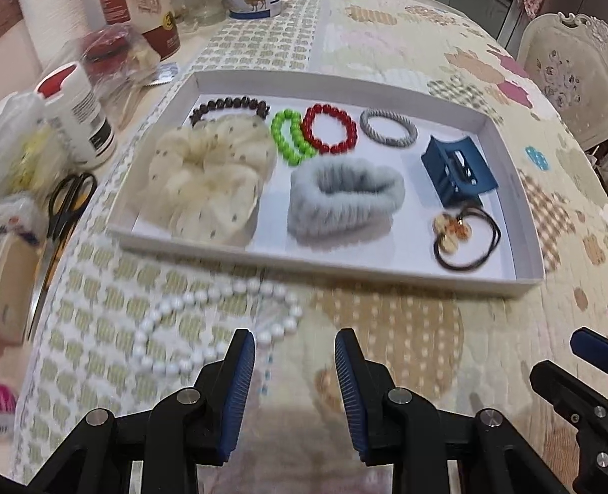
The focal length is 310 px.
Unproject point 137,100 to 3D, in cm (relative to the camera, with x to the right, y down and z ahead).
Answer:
(-20.4, -18.5, 31.3)

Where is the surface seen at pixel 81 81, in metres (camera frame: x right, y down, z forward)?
(-0.196, -0.151, 0.192)

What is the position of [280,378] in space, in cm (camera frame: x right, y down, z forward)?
(-1.5, 8.3, 18.2)

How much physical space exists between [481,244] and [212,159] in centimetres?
23.3

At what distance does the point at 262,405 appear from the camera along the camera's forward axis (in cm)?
17.3

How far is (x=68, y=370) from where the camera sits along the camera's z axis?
166mm

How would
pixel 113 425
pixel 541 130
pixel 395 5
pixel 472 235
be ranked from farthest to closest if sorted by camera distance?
pixel 395 5
pixel 541 130
pixel 472 235
pixel 113 425

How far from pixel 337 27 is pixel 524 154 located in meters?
0.36

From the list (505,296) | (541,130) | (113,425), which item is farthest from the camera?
(541,130)

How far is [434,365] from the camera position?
0.621 ft

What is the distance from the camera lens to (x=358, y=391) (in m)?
0.08

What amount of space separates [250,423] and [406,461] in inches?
5.57

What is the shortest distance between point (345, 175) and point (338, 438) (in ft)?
0.56

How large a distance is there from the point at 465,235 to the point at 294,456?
21.1 cm

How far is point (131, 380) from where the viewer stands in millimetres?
171

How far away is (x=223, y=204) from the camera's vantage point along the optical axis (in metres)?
0.20

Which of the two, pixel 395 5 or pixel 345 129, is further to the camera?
pixel 395 5

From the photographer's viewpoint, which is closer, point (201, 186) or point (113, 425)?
point (113, 425)

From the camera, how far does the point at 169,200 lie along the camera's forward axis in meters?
0.21

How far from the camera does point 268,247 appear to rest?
0.730 feet

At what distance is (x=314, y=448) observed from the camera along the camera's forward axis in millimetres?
161

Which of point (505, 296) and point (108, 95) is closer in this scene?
point (505, 296)

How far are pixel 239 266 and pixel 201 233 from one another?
37 millimetres
